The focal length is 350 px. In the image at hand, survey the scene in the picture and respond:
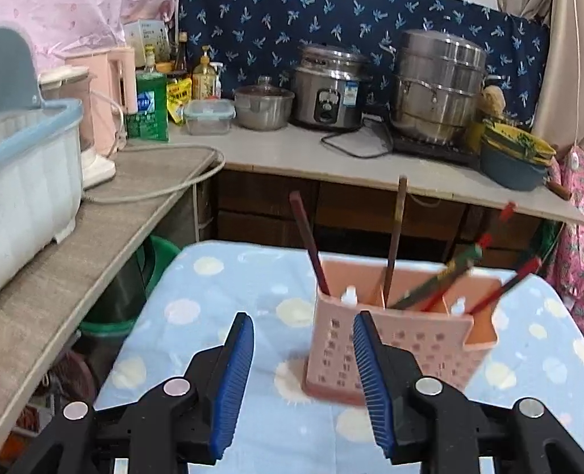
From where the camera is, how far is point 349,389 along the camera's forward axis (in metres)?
0.332

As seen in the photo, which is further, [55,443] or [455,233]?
[455,233]

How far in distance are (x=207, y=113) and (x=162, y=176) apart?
14.11 inches

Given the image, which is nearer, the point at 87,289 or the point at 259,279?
the point at 87,289

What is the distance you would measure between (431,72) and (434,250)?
55.8 centimetres

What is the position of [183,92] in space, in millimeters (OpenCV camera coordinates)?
(-351, -463, 1020)

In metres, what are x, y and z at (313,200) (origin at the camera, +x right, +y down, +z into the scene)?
(0.058, -0.098, 0.924)

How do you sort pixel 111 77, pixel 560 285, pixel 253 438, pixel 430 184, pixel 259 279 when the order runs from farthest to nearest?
pixel 560 285 → pixel 430 184 → pixel 111 77 → pixel 259 279 → pixel 253 438

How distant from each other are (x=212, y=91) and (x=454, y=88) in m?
0.781

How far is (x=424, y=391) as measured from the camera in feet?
0.237

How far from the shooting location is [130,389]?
0.329 metres

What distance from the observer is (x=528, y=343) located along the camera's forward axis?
1.349 ft

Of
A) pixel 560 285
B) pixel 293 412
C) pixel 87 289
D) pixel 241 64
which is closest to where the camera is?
pixel 293 412

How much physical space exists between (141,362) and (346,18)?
121.3cm

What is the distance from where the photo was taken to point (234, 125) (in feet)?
3.379

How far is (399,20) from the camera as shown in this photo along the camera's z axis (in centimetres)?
103.0

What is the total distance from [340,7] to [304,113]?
454 millimetres

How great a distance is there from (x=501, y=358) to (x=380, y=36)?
1117mm

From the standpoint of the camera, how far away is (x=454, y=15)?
982mm

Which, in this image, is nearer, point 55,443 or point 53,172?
point 55,443

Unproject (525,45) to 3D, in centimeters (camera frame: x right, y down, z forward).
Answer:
(86.8, -71.6, 94.4)

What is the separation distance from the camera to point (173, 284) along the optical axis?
1.585 feet

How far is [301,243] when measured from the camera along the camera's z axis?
1.018 meters
